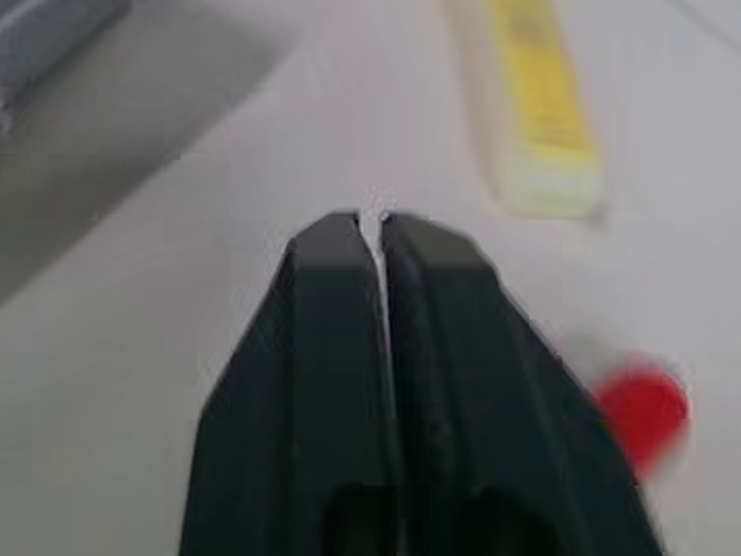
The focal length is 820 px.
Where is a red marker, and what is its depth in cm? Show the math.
Pixel: (642, 409)
Edge pixels: (623, 368), (669, 451)
Apparent size = √((669 - 623)² + (451 - 368)²) = 95 px
Real size ≈ 1.6 cm
Depth = focal length × real size / apparent size = 820 × 1.6 / 95 = 13.8 cm
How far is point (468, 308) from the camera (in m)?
0.072
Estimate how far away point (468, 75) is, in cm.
20.2
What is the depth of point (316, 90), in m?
0.185
